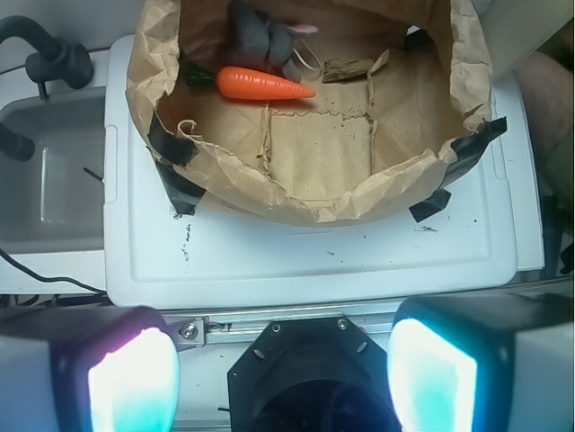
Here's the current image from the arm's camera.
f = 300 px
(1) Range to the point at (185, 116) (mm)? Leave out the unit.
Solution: 292
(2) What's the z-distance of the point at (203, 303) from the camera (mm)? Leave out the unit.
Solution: 280
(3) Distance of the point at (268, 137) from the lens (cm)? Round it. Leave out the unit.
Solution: 29
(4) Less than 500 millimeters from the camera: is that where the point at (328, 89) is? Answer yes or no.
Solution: Yes
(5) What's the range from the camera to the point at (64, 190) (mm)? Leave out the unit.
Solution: 368
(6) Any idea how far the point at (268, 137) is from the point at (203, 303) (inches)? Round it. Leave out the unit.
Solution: 7
